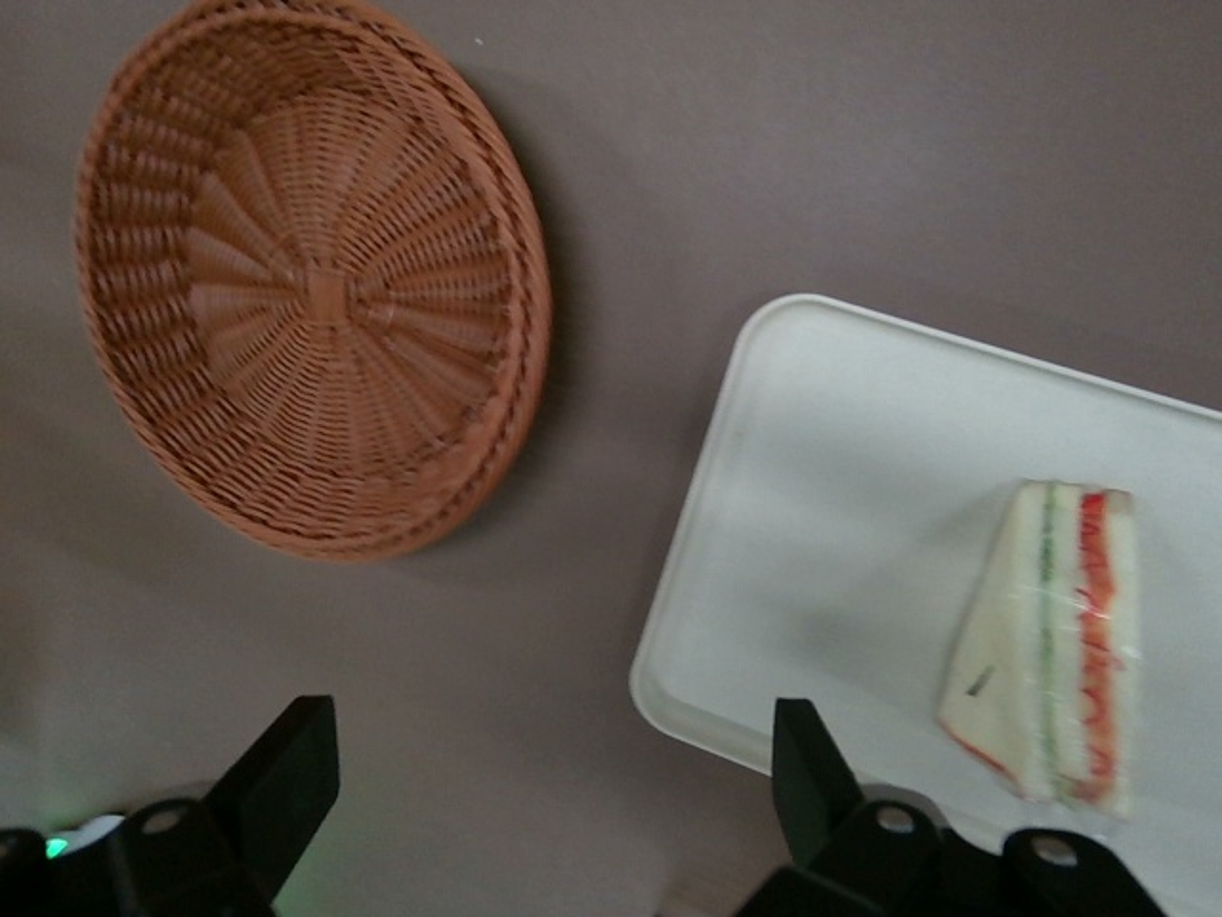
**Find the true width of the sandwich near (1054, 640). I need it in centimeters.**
8.5 cm

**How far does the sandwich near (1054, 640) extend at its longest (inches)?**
5.8 in

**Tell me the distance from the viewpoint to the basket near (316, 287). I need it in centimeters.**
42.6 cm

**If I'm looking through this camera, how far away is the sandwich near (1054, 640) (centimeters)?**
31.7 cm

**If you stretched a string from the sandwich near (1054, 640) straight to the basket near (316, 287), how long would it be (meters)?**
0.419 m

